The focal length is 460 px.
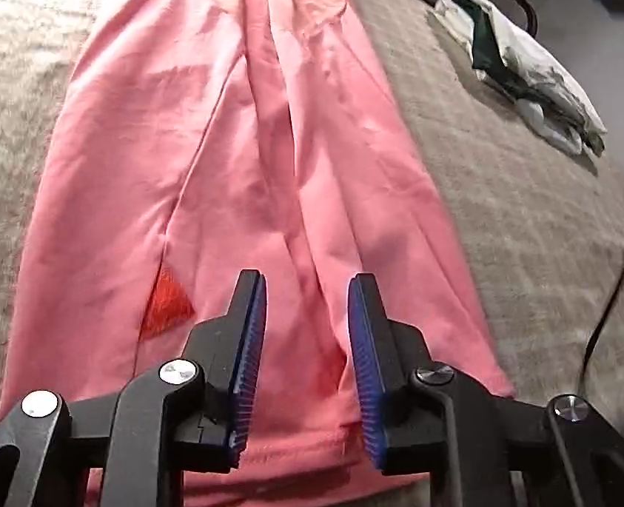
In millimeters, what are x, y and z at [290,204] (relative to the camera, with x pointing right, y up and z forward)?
(-11, 26, 239)

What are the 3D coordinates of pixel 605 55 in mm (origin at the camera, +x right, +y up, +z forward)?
(931, 576, 1124)

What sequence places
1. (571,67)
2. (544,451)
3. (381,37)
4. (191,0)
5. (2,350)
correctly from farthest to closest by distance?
(571,67)
(381,37)
(191,0)
(2,350)
(544,451)

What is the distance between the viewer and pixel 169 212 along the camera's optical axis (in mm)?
195

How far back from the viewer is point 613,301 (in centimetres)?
37.1

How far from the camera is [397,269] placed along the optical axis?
9.91 inches

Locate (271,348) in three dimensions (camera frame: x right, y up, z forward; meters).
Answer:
(-0.016, -0.038, 0.182)

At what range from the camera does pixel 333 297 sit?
21.1 cm

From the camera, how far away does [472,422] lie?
2.71 inches

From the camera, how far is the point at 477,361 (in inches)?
9.33

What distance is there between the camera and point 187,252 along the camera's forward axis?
0.188 meters

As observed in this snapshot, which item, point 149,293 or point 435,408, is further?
point 149,293

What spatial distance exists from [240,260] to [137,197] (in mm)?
53

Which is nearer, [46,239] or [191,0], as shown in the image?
[46,239]

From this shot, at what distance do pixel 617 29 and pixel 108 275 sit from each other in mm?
1541

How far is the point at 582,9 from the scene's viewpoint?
1.176m

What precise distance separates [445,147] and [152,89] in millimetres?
237

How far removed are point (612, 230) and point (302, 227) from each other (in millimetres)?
442

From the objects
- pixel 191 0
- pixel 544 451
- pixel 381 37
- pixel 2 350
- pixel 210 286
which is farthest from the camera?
pixel 381 37

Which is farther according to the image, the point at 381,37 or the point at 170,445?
the point at 381,37

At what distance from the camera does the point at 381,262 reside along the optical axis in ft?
0.815

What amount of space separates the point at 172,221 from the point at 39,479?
14.8cm

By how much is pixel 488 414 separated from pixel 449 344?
176mm
